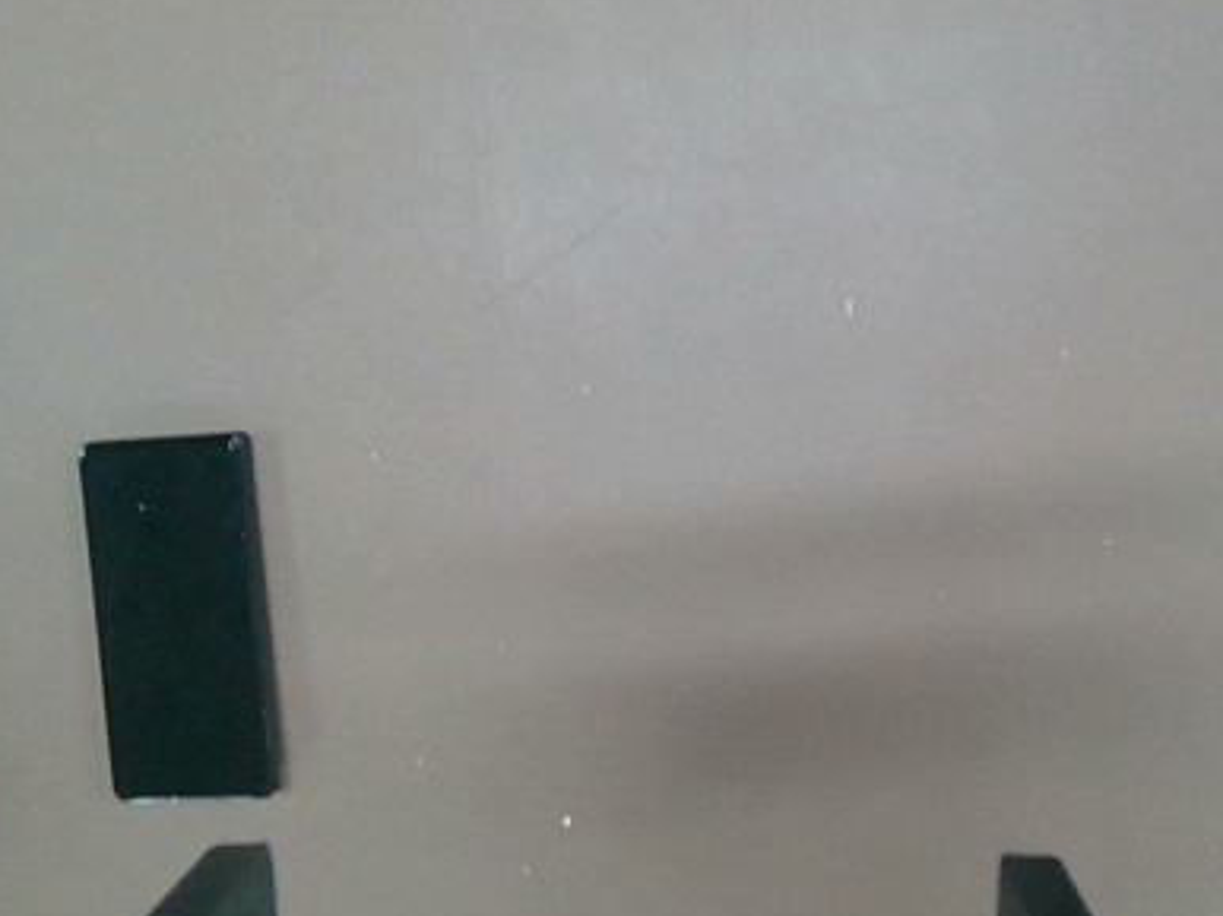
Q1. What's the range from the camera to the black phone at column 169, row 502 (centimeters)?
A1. I'd estimate 51.3 cm.

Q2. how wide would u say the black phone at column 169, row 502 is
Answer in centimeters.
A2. Something like 7.4 cm.

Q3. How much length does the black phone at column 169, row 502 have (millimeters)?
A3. close to 156 mm

